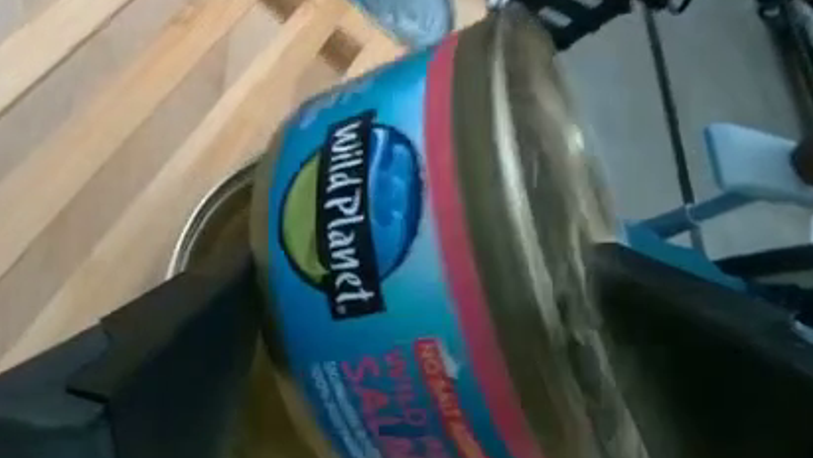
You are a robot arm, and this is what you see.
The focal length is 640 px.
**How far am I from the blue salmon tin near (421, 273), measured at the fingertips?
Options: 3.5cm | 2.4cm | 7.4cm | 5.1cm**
2.4cm

